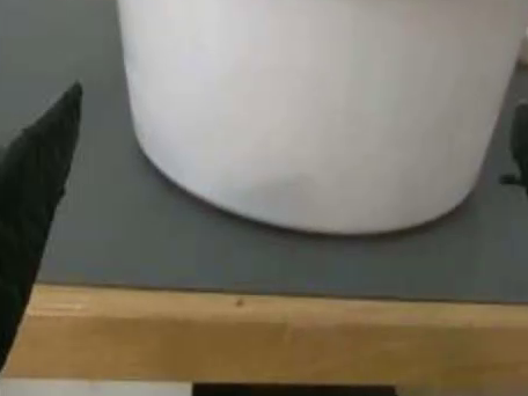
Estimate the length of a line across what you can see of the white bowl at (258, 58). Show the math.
Physical size ≈ 17.0 cm
Endpoints: (123, 42), (504, 88)
Size in the image = √((504 − 123)² + (88 − 42)²) = 384 px
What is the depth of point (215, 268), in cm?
22.3
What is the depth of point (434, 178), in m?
0.245
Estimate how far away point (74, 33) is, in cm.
45.0
